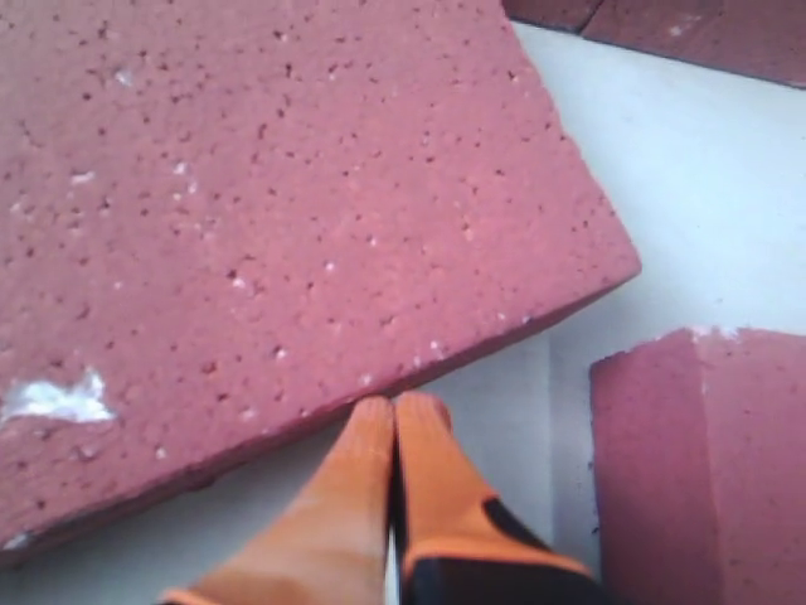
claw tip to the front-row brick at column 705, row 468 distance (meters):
0.06
